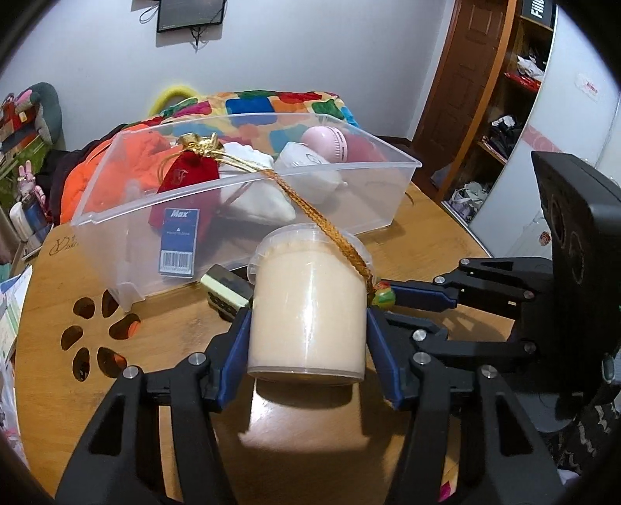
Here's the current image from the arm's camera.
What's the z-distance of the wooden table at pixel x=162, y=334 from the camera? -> 0.122 m
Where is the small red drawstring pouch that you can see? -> The red pouch is in the clear plastic bin.
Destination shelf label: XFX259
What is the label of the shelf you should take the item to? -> XFX259
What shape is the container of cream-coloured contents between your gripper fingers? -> It is roughly cylindrical.
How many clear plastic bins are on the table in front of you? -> Just one
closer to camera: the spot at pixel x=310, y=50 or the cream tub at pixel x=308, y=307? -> the cream tub
